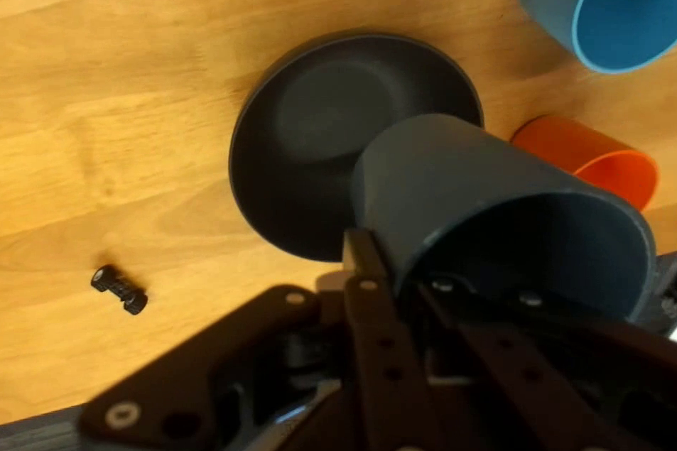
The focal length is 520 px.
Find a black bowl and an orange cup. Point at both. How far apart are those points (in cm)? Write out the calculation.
Black bowl: pixel (352, 84), depth ≈ 37.5 cm
Orange cup: pixel (567, 144), depth ≈ 37.1 cm
Gap across the image ≈ 15.9 cm
Depth gap = 37.5 - 37.1 = 0.4 cm
Distance = √(gap across the image² + depth gap²) = √(15.9² + 0.4²) = 15.9 cm
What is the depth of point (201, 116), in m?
0.381
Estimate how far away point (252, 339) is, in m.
0.105
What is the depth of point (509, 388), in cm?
8.5
